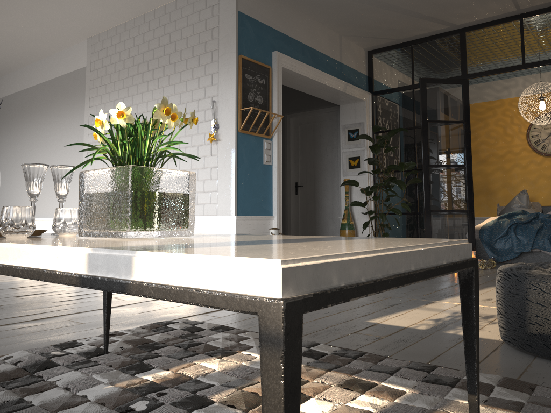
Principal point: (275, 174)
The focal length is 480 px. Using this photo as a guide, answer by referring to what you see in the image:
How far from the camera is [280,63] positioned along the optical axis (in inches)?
203

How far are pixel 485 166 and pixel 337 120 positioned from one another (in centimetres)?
295

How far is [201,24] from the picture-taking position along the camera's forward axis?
498cm

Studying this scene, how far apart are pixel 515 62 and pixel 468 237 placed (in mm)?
2173

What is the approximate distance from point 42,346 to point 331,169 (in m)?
5.70

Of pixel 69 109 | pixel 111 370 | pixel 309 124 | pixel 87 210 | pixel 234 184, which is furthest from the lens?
pixel 309 124

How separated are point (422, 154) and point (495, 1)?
1.89 metres

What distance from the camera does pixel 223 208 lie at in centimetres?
459

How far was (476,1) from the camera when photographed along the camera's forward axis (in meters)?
5.35

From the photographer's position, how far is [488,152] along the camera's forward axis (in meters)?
8.31

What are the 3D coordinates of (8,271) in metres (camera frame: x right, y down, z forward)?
(-0.51, 0.19, 0.91)

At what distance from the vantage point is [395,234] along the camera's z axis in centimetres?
645

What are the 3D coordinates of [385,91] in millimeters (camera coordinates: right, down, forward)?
(1540, -1166, 6696)

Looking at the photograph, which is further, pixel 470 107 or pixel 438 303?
pixel 470 107

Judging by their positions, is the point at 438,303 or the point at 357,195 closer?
the point at 438,303

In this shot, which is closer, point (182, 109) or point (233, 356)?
point (233, 356)

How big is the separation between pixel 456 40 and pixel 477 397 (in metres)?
5.88

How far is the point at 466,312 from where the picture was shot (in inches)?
41.6

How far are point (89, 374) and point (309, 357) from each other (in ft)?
2.63

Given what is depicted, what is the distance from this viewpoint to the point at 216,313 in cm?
284

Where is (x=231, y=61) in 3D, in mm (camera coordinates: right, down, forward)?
(-430, -1108, 4667)

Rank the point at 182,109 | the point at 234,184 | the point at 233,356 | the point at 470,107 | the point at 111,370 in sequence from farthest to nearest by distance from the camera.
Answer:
the point at 470,107
the point at 182,109
the point at 234,184
the point at 233,356
the point at 111,370

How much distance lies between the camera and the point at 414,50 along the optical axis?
21.3 ft
